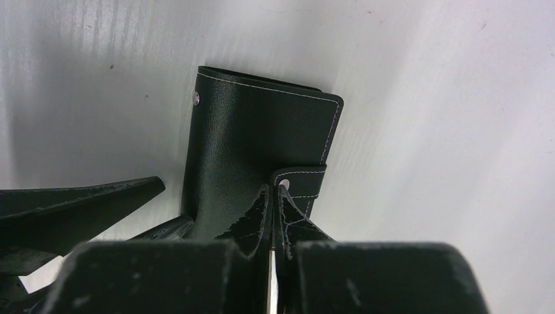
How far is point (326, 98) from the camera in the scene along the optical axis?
15.3 centimetres

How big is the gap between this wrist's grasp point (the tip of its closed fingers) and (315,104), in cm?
5.1

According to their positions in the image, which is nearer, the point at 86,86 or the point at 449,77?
the point at 86,86

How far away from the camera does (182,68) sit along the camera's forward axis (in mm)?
148

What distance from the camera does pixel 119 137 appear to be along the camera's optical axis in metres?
0.154

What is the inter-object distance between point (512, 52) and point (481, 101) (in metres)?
0.035

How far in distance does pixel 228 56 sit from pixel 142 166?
0.080 meters

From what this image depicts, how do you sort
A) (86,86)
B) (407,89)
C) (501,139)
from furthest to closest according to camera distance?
(501,139) > (407,89) > (86,86)

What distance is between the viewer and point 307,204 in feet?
0.588

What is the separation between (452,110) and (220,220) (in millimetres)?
169

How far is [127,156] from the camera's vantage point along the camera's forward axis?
159mm

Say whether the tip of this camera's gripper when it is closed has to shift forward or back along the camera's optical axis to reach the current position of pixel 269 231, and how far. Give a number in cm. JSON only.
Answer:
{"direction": "back", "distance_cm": 6.3}

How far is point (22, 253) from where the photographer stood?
0.384ft

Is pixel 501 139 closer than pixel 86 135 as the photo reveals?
No

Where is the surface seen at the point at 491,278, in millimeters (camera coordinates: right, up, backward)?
(209, -117, -272)

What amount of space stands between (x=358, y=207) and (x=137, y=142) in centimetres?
15.2

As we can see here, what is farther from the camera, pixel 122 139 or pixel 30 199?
pixel 122 139

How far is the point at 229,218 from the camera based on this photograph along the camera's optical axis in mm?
168

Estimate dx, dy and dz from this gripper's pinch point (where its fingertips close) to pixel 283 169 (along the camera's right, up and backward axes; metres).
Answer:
(0.006, 0.011, -0.010)

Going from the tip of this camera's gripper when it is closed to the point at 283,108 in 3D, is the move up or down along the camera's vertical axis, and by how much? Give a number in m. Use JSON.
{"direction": "up", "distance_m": 0.042}

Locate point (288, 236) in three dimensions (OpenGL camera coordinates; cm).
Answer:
(0.4, -2.2, -8.0)

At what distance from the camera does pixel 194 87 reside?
15.3 cm

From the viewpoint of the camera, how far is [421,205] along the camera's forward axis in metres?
0.218

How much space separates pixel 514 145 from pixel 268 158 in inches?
7.68

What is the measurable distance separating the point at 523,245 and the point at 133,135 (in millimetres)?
341

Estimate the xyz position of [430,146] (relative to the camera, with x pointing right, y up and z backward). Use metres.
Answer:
(0.109, 0.008, -0.199)

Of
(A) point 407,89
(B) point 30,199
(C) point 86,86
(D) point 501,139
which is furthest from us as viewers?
(D) point 501,139
